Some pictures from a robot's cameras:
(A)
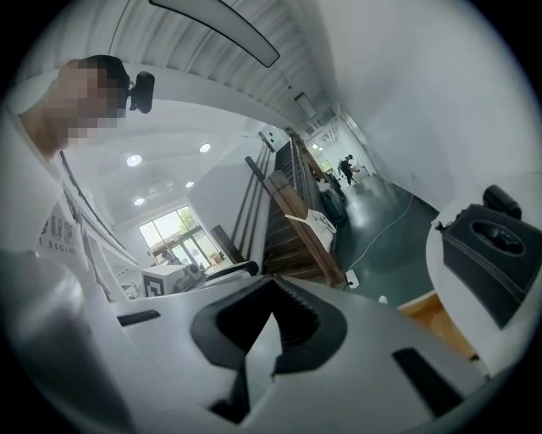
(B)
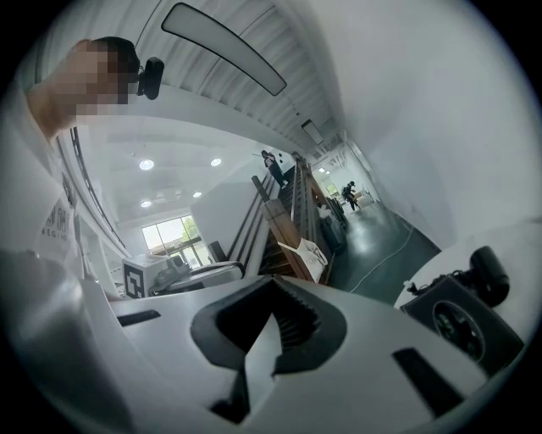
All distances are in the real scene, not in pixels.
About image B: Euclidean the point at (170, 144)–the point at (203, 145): 128 cm
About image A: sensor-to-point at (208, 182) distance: 235 cm
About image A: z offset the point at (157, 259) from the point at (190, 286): 492 cm
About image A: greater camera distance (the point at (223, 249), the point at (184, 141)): the point at (184, 141)
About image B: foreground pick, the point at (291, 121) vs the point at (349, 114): the point at (349, 114)
